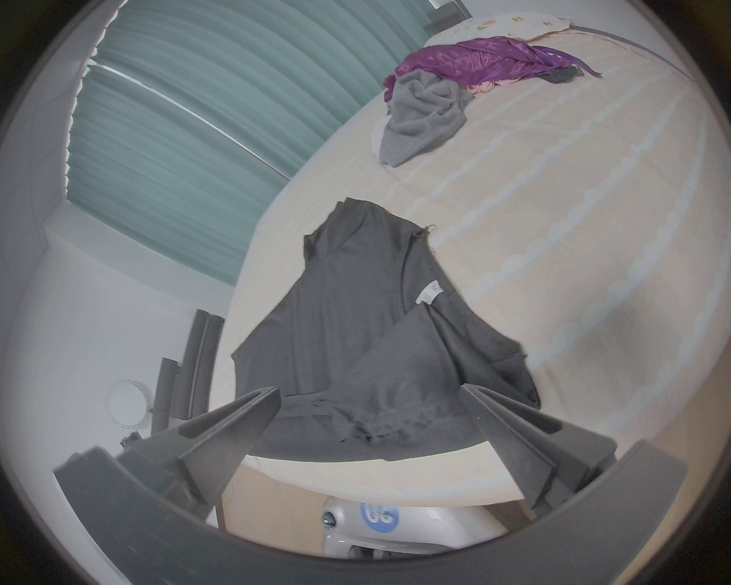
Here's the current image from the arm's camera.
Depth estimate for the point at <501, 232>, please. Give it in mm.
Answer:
169 millimeters
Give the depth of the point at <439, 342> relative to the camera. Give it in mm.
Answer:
168 millimeters
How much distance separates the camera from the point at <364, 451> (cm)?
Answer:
16.9 centimeters
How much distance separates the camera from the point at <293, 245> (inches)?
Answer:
20.8 inches
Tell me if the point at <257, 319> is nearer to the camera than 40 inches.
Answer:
yes
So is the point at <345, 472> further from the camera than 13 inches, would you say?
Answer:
no
